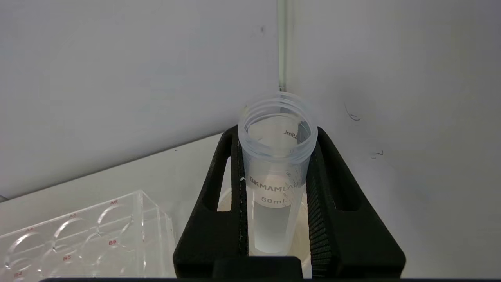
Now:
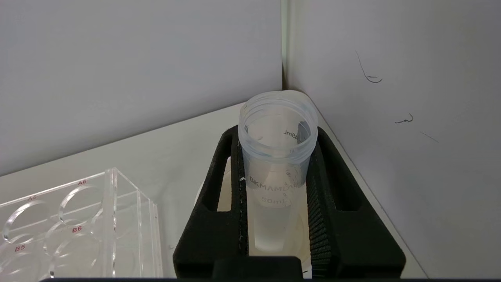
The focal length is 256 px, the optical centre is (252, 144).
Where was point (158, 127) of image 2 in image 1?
[171, 147]
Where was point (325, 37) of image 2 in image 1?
[315, 71]
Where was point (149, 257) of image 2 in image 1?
[169, 263]
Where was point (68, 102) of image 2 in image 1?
[95, 130]
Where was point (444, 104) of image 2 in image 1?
[404, 139]
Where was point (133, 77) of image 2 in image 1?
[150, 106]
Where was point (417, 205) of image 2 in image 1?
[394, 216]
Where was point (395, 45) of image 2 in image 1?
[368, 90]
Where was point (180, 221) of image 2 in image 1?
hidden
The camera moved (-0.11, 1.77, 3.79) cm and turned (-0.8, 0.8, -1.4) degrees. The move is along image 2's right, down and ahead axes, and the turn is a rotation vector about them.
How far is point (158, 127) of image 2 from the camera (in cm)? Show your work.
Match in image 1: (171, 147)
Lens distortion: small
Without the rotation = (171, 147) rotated by (0.8, -0.8, 1.4) degrees = (167, 141)
Disparity in y = 141 - 127 = 14 px
Pixels from centre = 141 - 144 = -3 px
Depth = (focal length * move down - pixels from centre * move ahead) / disparity = (256 * 1.77 - (-3) * 3.79) / 14 = (453.12 - (-11.37)) / 14 = 464.49 / 14 = 33.2 cm
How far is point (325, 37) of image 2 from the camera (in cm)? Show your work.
Match in image 1: (315, 71)
Lens distortion: small
Without the rotation = (315, 71) rotated by (0.8, -0.8, 1.4) degrees = (313, 69)
Disparity in y = 69 - 37 = 32 px
Pixels from centre = 69 - 144 = -75 px
Depth = (focal length * move down - pixels from centre * move ahead) / disparity = (256 * 1.77 - (-75) * 3.79) / 32 = (453.12 - (-284.25)) / 32 = 737.37 / 32 = 23.0 cm
